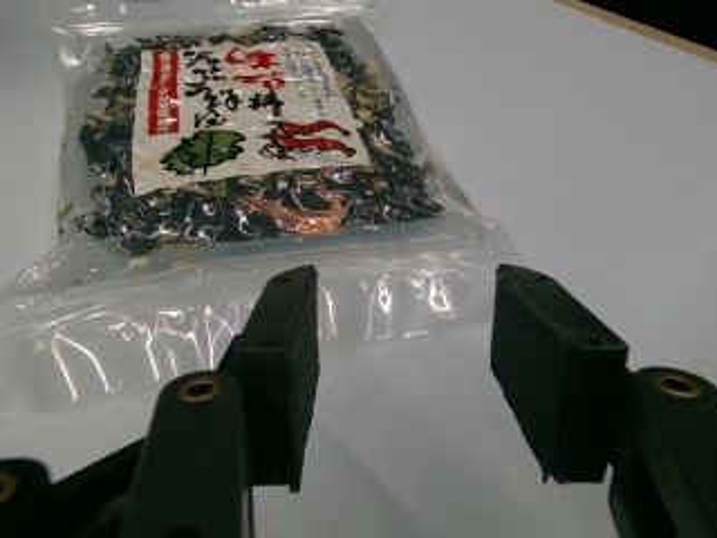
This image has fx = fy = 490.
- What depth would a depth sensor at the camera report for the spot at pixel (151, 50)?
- About 0.264 m
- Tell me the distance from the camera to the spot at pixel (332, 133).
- About 0.222 m
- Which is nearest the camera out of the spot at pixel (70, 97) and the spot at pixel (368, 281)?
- The spot at pixel (368, 281)
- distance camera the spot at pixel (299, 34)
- About 0.284 m
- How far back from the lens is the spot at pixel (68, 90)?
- About 0.263 m
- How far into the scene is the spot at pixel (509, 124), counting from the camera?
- About 0.265 m
